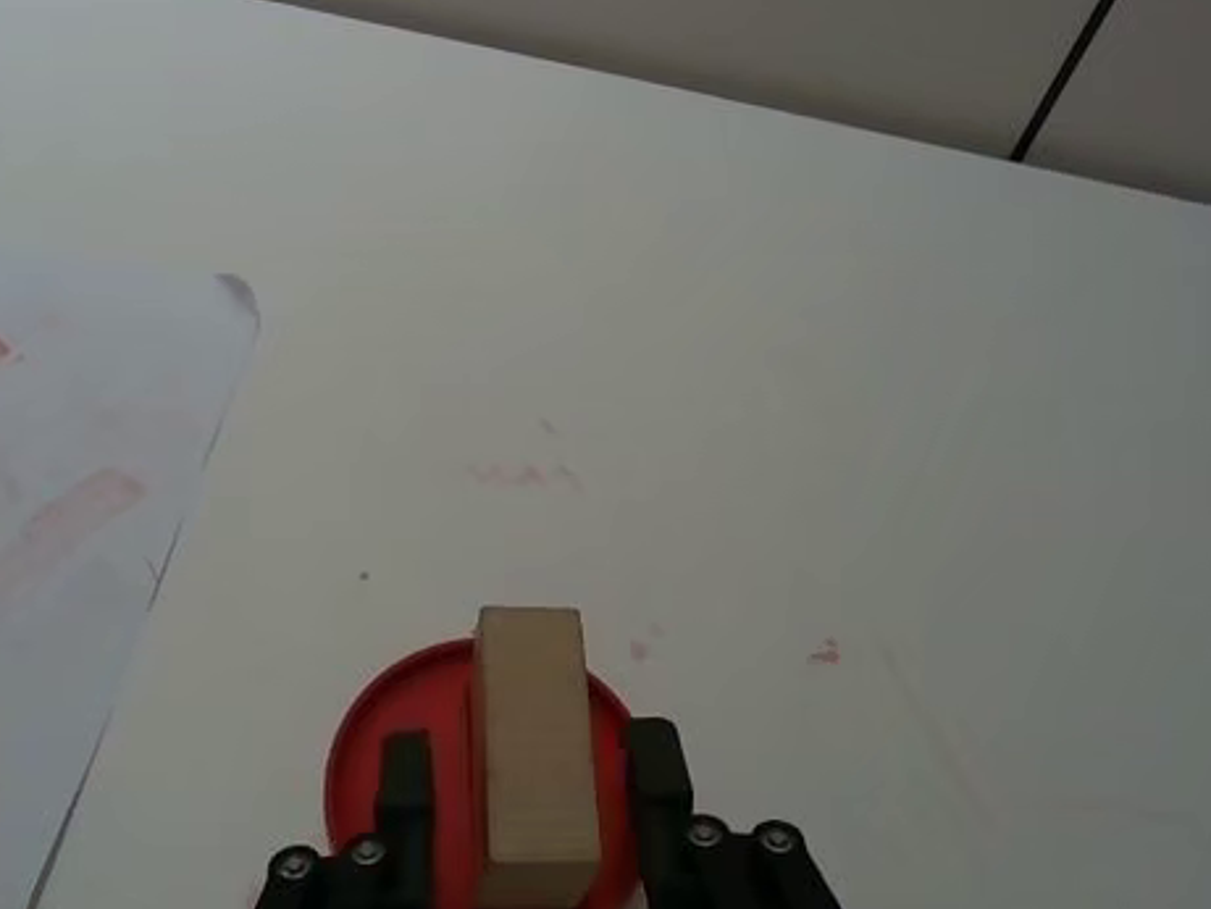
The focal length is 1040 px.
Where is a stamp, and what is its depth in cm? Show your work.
Position in the image: (531, 752)
Opposite edges: (485, 759), (592, 758)
Size in the image = √((592 − 485)² + (759 − 758)²) = 107 px
Actual size ≈ 1.7 cm
Distance = focal length × actual size / size in the image = 1040 × 1.7 / 107 = 16.5 cm
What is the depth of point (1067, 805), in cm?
21.4
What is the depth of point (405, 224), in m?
0.300
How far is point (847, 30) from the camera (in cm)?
33.4
